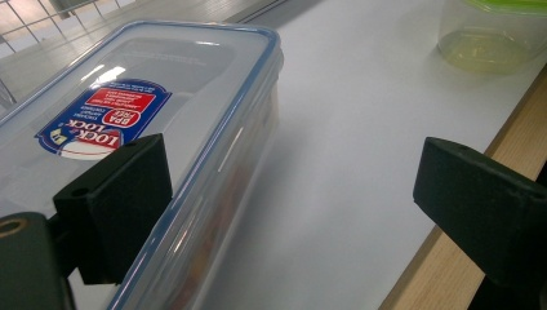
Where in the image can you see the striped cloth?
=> no striped cloth in this image
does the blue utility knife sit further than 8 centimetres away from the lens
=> blue utility knife not visible
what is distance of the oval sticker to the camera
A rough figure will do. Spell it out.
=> thirteen centimetres
